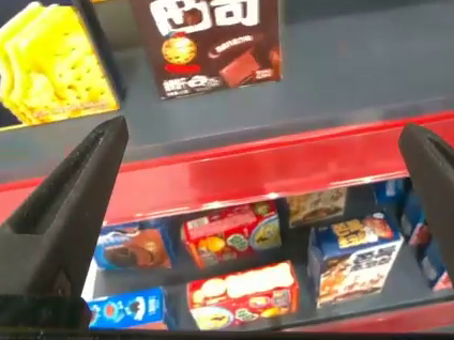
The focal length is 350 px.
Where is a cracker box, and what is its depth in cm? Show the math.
Pixel: (243, 296)
Endpoints: (189, 308), (298, 285)
Span in pixels = √((298 - 189)² + (308 - 285)²) = 111 px
Real span ≈ 13.9 cm
Distance from the camera = focal length × real span / span in pixels = 350 × 13.9 / 111 = 43.8 cm
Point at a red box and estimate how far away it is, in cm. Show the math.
Pixel: (237, 231)
Endpoints: (185, 245), (278, 220)
Span in pixels = √((278 - 185)² + (245 - 220)²) = 96 px
Real span ≈ 13.8 cm
Distance from the camera = focal length × real span / span in pixels = 350 × 13.8 / 96 = 50.3 cm
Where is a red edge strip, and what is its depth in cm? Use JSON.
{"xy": [311, 161], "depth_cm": 21.4}
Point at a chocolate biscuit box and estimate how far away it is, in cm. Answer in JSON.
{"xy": [3, 63], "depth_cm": 21.1}
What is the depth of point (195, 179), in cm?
21.1
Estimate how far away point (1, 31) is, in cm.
19.9
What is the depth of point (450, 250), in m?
0.095
